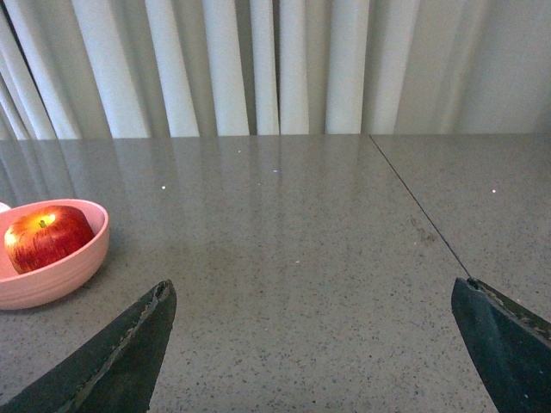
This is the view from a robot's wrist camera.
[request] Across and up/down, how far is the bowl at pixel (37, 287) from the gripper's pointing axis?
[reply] left 0.193 m and down 0.113 m
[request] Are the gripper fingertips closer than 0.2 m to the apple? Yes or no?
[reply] no
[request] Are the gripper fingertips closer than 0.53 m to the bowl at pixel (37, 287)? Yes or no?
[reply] yes
